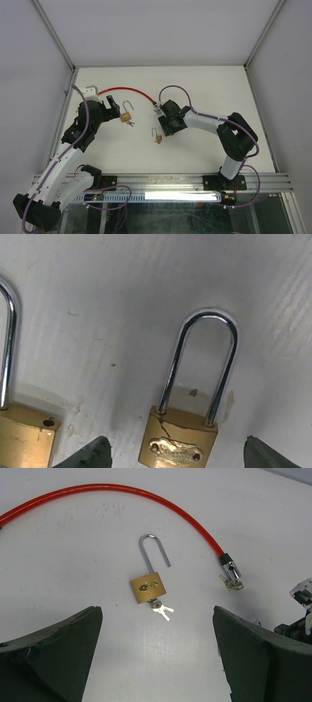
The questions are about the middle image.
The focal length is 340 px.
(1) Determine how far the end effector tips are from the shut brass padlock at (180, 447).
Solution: That's about 0.2 inches.
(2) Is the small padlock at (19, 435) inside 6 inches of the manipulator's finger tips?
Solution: Yes.
